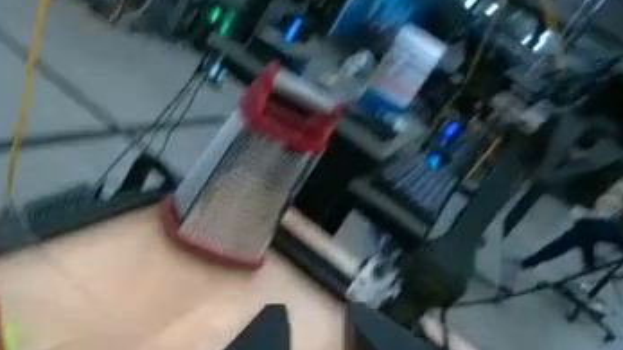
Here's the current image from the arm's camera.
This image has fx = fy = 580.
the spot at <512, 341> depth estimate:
3.46 m
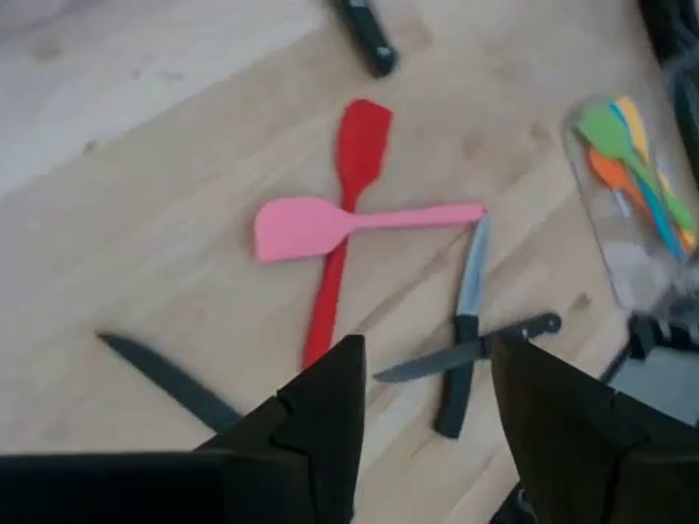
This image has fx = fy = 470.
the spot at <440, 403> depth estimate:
0.38 m
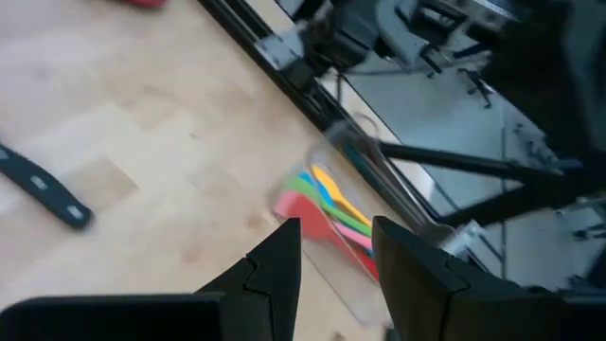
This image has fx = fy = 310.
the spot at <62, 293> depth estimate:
0.24 m
